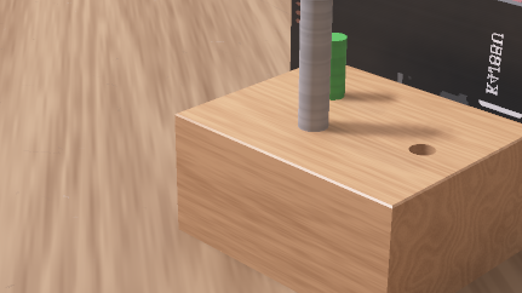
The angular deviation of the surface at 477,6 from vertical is 0 degrees.
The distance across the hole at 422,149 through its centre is 7 mm.
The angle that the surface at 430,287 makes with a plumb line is 0 degrees.
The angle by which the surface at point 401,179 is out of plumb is 90 degrees.
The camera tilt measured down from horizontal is 25 degrees.
